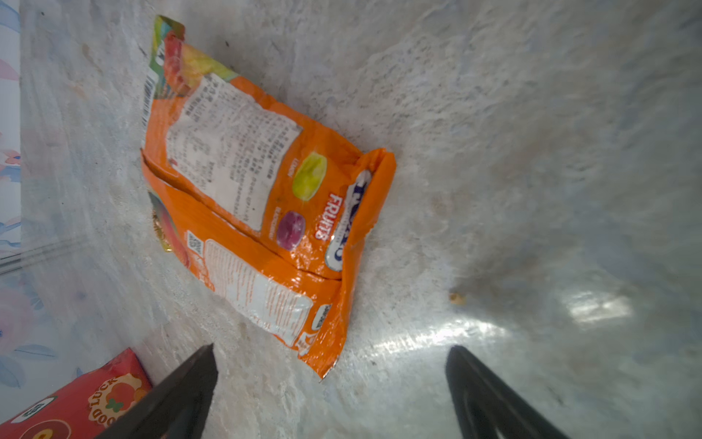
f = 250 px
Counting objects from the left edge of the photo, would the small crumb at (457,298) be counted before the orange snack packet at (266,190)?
No.
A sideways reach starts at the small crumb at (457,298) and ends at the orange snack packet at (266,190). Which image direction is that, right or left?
Left.
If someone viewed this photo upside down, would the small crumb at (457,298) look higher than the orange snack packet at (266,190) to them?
Yes.
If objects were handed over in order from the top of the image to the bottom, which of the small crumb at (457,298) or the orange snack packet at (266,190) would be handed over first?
The orange snack packet.
